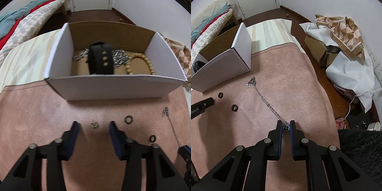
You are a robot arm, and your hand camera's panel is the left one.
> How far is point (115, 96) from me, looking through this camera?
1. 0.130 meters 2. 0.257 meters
1.
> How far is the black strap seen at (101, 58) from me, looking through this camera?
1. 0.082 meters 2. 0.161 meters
1.
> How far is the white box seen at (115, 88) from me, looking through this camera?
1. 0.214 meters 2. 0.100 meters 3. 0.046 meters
2.
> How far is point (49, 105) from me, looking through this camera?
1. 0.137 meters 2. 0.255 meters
1.
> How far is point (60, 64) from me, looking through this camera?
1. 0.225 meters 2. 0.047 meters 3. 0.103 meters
3.
